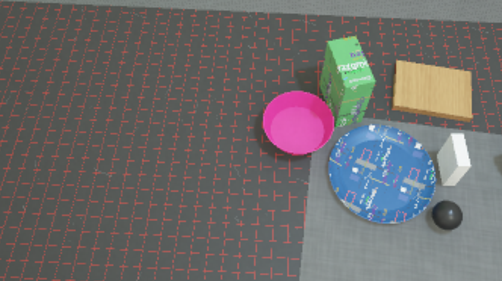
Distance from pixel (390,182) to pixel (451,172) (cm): 8.4 cm
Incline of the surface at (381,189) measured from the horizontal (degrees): 0 deg
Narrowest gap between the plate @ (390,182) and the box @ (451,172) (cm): 1.1 cm
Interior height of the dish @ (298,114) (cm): 2.7 cm
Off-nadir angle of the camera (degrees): 27 deg
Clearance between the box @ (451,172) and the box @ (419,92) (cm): 6.4 cm
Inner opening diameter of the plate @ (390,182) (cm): 14.9 cm
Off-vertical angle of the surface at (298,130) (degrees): 90 deg
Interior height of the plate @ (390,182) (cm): 0.9 cm
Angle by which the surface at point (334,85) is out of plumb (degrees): 0 deg
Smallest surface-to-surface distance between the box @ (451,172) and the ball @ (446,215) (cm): 3.1 cm
